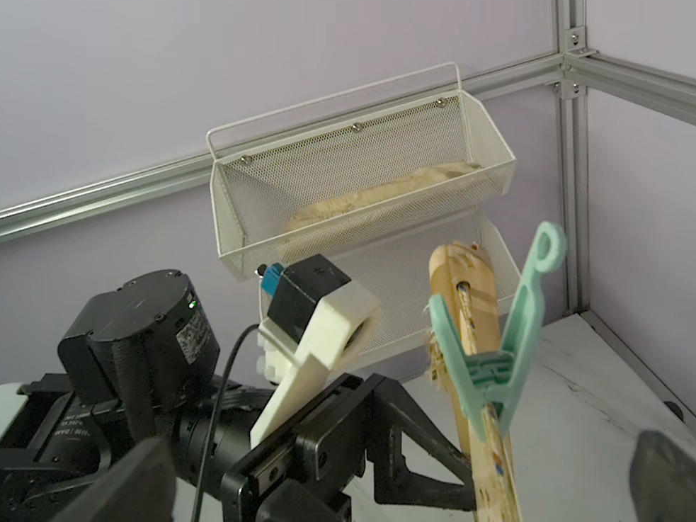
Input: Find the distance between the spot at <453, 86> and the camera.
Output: Approximately 58.8 centimeters.
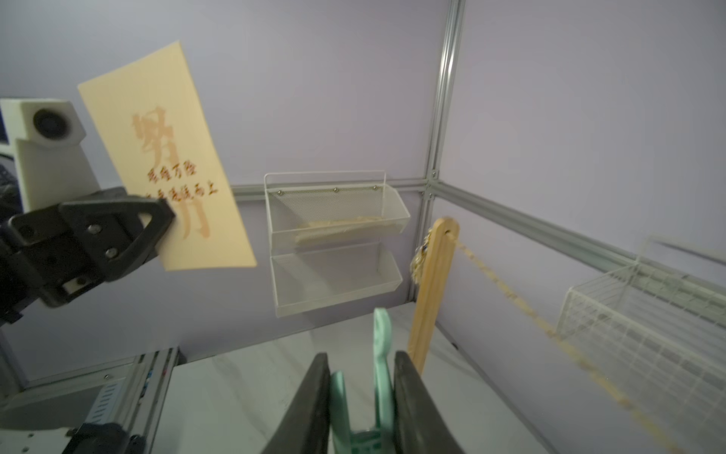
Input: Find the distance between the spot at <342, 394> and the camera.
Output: Approximately 8.2 centimeters.
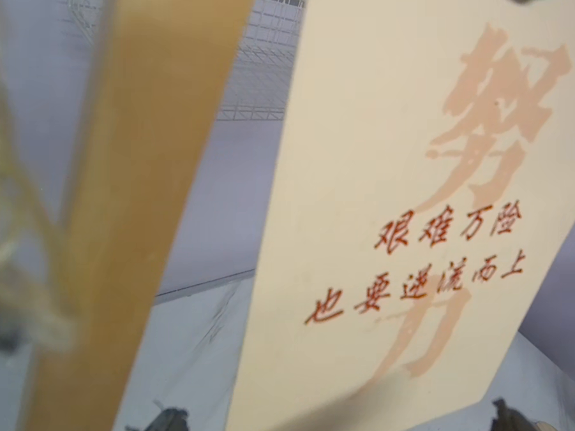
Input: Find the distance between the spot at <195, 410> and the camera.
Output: Approximately 46.3 centimeters.
